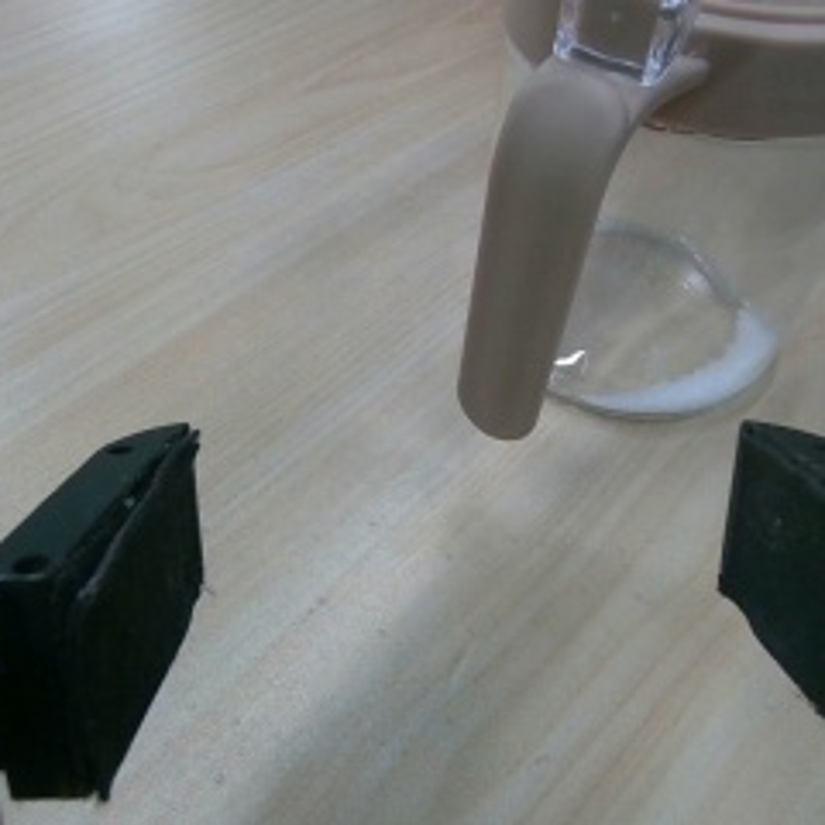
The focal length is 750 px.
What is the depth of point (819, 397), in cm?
18.9
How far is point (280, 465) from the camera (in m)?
0.17
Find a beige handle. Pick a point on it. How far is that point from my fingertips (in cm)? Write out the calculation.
Where the fingertips would meet: pixel (469, 462), depth ≈ 11.4 cm
Beige handle: pixel (579, 108), depth ≈ 10.5 cm
Ahead = object depth - fingertip depth = 10.5 - 11.4 = -0.9 cm
Right of the fingertips ≈ 1.5 cm
Down from the fingertips ≈ -5.0 cm
Total distance = sqrt(ahead^2 + right^2 + down^2) = sqrt((-0.9)^2 + 1.5^2 + (-5.0)^2) = 5.3 cm
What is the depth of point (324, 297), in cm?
20.9
